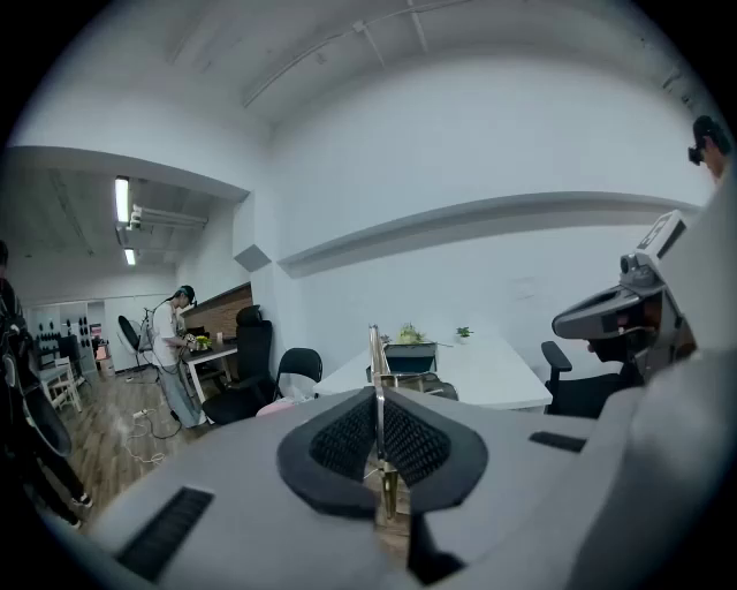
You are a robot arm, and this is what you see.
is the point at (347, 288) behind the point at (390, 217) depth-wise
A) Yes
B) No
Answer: A
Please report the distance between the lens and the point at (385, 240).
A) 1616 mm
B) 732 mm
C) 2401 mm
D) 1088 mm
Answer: D
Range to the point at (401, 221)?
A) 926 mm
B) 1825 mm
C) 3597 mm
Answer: A
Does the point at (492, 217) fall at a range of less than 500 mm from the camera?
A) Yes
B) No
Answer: B
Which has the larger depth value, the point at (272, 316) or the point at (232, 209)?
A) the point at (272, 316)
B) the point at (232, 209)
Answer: B
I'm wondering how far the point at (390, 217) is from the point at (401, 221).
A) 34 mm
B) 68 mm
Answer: B
